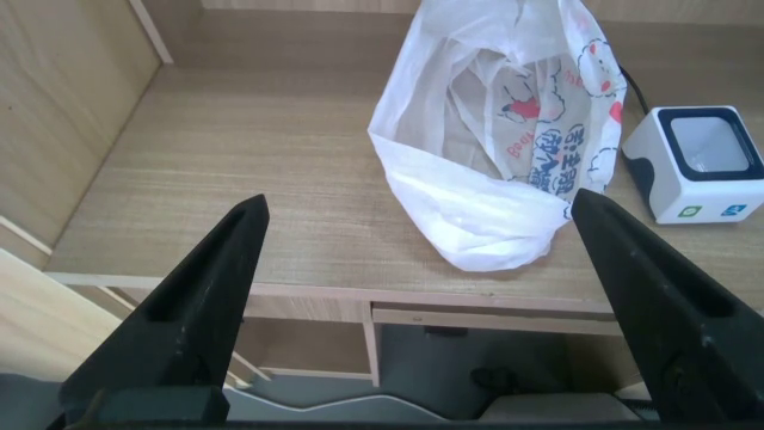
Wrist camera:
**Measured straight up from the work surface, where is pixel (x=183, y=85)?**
Its height is 0.0 inches.

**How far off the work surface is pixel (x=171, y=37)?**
Its height is 1.0 inches.

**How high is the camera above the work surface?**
The camera is at 13.8 inches.

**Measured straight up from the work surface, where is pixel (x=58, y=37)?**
Its height is 4.5 inches.

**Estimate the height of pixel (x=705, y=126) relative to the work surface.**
Its height is 2.5 inches.

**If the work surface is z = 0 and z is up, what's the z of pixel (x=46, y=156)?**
It's 2.2 inches up.

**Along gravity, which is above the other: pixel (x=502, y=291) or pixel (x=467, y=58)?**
It's pixel (x=467, y=58).

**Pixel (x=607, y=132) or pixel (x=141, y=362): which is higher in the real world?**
It's pixel (x=141, y=362).

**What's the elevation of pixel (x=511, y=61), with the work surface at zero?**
It's 0.7 inches up.

